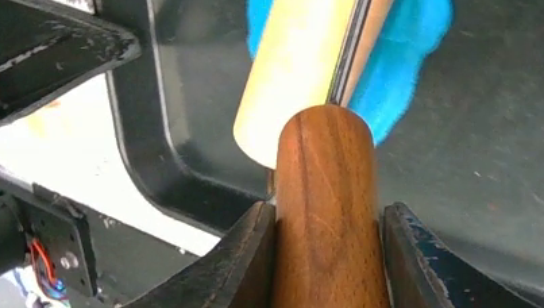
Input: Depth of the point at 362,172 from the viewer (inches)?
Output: 5.4
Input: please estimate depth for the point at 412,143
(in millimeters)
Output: 239
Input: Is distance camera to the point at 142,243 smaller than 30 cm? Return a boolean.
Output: False
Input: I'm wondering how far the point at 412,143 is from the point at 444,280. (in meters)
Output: 0.153
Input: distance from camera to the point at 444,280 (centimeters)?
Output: 9.1
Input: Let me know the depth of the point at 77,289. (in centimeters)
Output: 49.5
